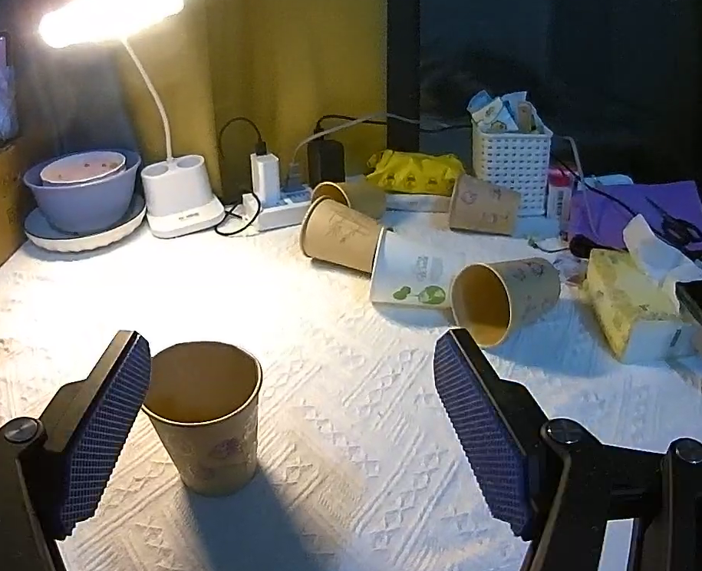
Of point x=173, y=518 and point x=374, y=69, nearest the camera position is point x=173, y=518.
In this photo, of point x=146, y=134 and point x=360, y=249, the one closer to the camera is point x=360, y=249.
Seen from the camera, point x=344, y=202 lies at a depth of 0.565 metres.
The segment joining point x=423, y=536 and point x=146, y=134 has a length of 0.585 metres.
Of the two, point x=430, y=131 and point x=423, y=536, the one nearest the camera is point x=423, y=536.
Between point x=374, y=69 and point x=430, y=131, the distance is 0.150 metres.
The distance from point x=344, y=202 to point x=360, y=249 is 0.107 metres.
